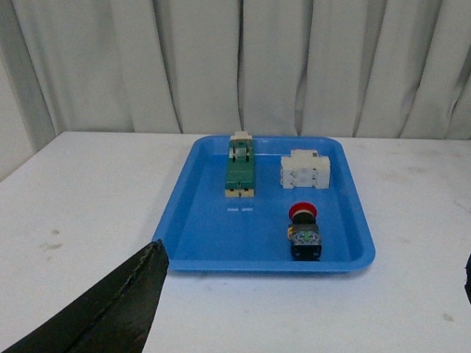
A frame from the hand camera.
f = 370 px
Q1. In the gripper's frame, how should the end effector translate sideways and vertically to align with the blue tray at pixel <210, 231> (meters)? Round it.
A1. The in-plane displacement from the gripper axis to the blue tray at pixel <210, 231> amounts to 0.10 m to the left and 0.25 m down.

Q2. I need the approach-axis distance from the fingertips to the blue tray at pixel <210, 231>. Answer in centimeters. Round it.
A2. 31 cm along the approach axis.

